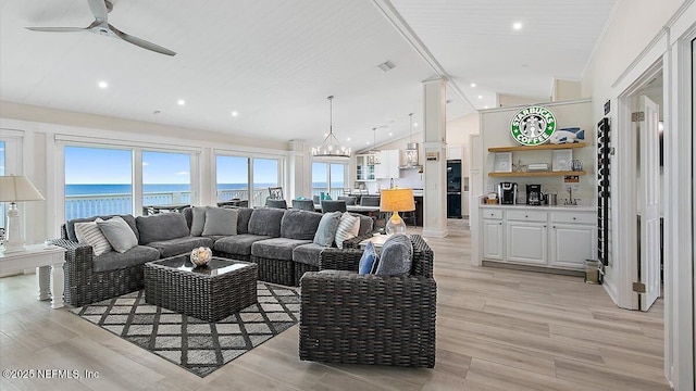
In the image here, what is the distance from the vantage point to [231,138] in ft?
26.1

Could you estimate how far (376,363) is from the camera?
7.48ft

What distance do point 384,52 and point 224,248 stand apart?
4110mm

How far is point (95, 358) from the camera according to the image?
2.43 meters

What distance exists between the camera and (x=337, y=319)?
2.29m

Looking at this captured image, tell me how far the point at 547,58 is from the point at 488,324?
14.4 ft

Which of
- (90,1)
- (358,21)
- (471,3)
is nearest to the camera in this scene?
(90,1)

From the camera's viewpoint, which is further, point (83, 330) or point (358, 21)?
point (358, 21)

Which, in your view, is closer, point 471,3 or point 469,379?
point 469,379

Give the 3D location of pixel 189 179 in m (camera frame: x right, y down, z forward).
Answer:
(-3.31, -0.33, 7.17)

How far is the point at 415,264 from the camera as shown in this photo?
242cm

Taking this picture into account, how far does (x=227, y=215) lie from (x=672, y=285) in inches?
195

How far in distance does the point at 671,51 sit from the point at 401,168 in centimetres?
962

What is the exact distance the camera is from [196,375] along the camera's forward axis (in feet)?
7.32

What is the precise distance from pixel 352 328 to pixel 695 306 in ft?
6.42

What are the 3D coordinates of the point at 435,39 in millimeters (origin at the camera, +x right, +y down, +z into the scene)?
(1392, -2481, 5449)

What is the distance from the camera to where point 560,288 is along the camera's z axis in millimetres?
3977

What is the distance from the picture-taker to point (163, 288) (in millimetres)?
3381

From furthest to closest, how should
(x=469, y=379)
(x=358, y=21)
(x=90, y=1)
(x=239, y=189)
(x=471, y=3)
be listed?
(x=239, y=189), (x=358, y=21), (x=471, y=3), (x=90, y=1), (x=469, y=379)

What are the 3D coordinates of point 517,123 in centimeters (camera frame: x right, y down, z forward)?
(246, -105, 498)

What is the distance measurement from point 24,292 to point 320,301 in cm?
383

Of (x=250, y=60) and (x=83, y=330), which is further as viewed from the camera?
(x=250, y=60)

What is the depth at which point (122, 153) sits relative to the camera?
609 cm
